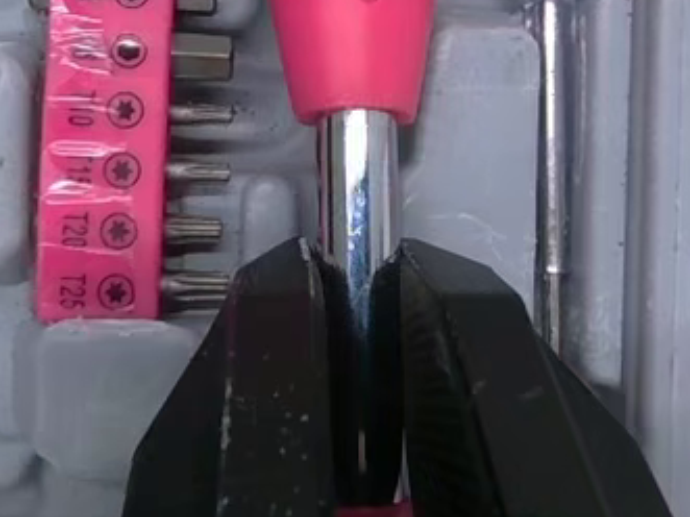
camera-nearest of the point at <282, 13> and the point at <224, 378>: the point at <224, 378>
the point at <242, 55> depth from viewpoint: 11.0 centimetres
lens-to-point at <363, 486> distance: 9.4 centimetres
